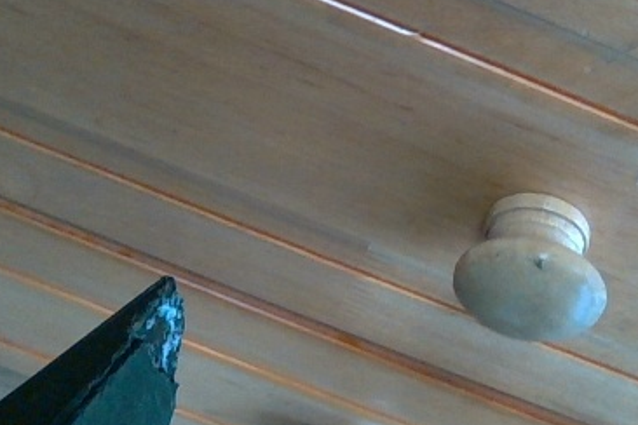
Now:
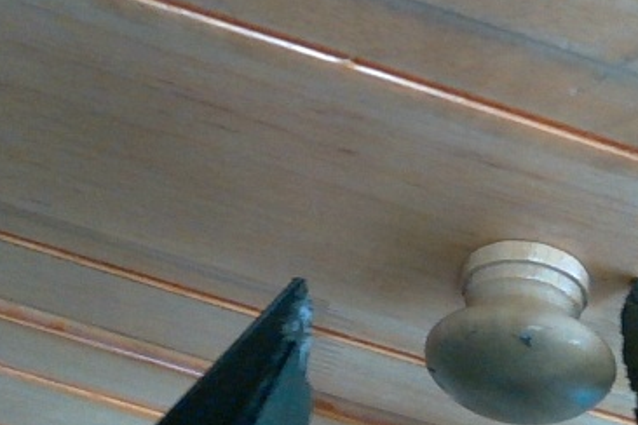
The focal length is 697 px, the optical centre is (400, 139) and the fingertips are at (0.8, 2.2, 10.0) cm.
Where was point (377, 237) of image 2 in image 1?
[419, 185]
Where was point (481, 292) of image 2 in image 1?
[503, 231]
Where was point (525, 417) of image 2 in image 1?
[531, 331]
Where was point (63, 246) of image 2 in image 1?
[147, 181]
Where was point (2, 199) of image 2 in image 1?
[106, 135]
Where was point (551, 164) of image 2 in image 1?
[566, 128]
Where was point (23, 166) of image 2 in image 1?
[133, 107]
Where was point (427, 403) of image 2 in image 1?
[439, 345]
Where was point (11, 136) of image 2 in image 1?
[129, 80]
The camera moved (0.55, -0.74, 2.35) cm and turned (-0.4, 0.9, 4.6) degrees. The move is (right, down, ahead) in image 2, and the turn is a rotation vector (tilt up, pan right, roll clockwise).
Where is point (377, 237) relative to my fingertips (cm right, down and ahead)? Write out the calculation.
Match in image 1: (419, 185)
Lens distortion: small
Without the rotation = (419, 185) rotated by (0.4, -0.9, -4.6) degrees = (411, 179)
Shift in y = 179 − 237 = -58 px
Pixels from centre = 179 − 139 = 40 px
Depth = (focal length × move down − pixels from centre × move ahead) ÷ shift = (697 × (-0.74) − 40 × 2.35) ÷ (-58) = (-515.78 − 94) ÷ (-58) = -609.78 ÷ (-58) = 10.5 cm
Right of the camera = (x − centre x) × depth ÷ focal length = (377 − 400) × 10.5 ÷ 697 = -0.3 cm
Down from the camera = (y − centre y) × depth ÷ focal length = (237 − 139) × 10.5 ÷ 697 = 1.5 cm
From the fingertips = (right, down, depth) − fingertips = (-0.3, 1.5, 10.5) − (0.8, 2.2, 10.0) = (-1.1, -0.7, 0.5) cm
Is that point where the fingertips would close? maybe
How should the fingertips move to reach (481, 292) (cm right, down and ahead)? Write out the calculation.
Match in image 1: (503, 231)
Lens distortion: small
Without the rotation = (503, 231) rotated by (0.4, -0.9, -4.6) degrees = (499, 218)
Shift in y = 218 − 292 = -74 px
Pixels from centre = 218 − 139 = 79 px
Depth = (focal length × move down − pixels from centre × move ahead) ÷ shift = (697 × (-0.74) − 79 × 2.35) ÷ (-74) = (-515.78 − 185.65) ÷ (-74) = -701.43 ÷ (-74) = 9.5 cm
Right of the camera = (x − centre x) × depth ÷ focal length = (481 − 400) × 9.5 ÷ 697 = 1.1 cm
Down from the camera = (y − centre y) × depth ÷ focal length = (292 − 139) × 9.5 ÷ 697 = 2.1 cm
From the fingertips = (right, down, depth) − fingertips = (1.1, 2.1, 9.5) − (0.8, 2.2, 10.0) = (0.3, -0.1, -0.5) cm
Is that point where the fingertips would close? yes
